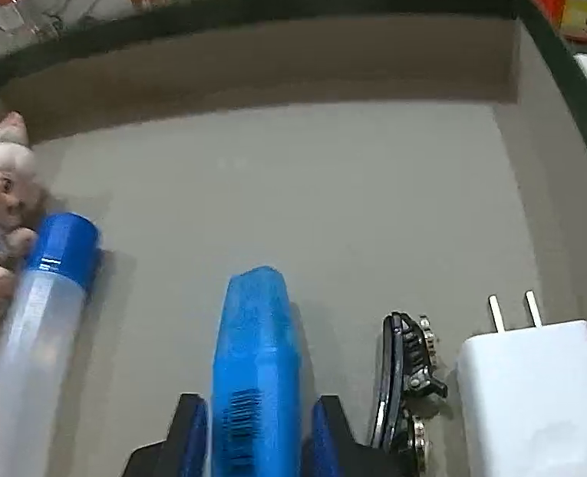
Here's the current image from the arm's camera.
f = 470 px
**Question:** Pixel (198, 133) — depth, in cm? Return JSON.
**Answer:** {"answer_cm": 21.7}

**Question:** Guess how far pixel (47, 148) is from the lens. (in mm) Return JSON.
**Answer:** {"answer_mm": 237}

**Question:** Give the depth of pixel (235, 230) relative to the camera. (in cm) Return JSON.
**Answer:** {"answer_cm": 17.9}

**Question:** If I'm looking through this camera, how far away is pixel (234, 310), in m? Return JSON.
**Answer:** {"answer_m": 0.132}

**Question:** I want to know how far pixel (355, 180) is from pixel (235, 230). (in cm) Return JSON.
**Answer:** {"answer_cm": 5.1}

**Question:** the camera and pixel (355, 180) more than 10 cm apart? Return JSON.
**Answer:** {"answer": true}

